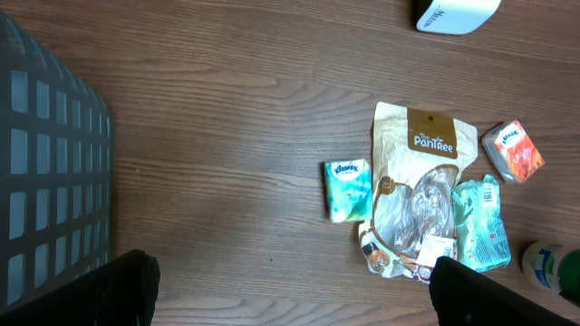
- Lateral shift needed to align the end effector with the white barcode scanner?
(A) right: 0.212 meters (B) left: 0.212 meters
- A
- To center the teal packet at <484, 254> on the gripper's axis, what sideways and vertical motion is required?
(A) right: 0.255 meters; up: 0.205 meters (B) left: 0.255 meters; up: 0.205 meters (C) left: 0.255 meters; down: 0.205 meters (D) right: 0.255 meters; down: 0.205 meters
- D
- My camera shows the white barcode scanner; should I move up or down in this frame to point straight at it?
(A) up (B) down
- A
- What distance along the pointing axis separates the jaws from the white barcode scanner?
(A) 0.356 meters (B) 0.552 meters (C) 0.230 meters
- A
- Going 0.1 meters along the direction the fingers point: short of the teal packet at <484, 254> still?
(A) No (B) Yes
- B
